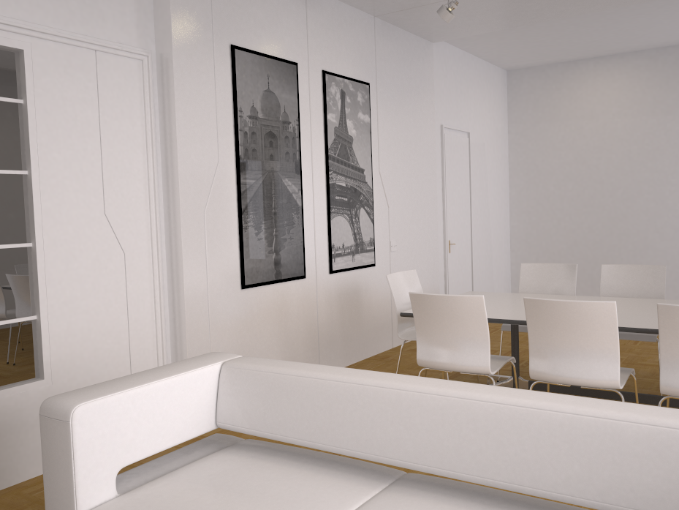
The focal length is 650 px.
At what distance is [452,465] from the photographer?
6.47 feet

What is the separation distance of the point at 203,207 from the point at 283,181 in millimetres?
884

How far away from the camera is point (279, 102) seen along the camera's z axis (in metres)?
5.12

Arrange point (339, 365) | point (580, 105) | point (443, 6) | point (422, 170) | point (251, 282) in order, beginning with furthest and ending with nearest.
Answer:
point (580, 105), point (422, 170), point (339, 365), point (443, 6), point (251, 282)

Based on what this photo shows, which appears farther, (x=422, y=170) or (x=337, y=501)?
(x=422, y=170)

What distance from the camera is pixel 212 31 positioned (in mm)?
4534

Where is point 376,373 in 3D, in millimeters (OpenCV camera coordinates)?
(130, 412, 2260)

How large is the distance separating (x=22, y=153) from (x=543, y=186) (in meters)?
7.85

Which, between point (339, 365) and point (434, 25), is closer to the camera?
point (339, 365)

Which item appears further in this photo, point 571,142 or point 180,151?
point 571,142

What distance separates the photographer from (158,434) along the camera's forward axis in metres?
2.30

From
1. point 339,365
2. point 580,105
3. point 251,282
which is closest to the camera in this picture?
point 251,282

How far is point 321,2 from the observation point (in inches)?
221

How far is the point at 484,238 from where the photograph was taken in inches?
364

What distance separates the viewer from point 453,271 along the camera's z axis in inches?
327

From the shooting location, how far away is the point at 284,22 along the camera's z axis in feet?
17.0

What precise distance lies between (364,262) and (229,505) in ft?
14.0

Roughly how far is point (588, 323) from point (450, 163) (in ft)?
16.7

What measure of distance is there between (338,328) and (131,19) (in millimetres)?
3073

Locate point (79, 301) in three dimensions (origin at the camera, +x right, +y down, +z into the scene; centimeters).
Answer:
(-155, 28, 387)

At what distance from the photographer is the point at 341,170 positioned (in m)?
5.86

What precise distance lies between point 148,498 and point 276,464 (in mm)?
460

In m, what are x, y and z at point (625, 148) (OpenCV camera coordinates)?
(4.03, -1.49, 9.09)
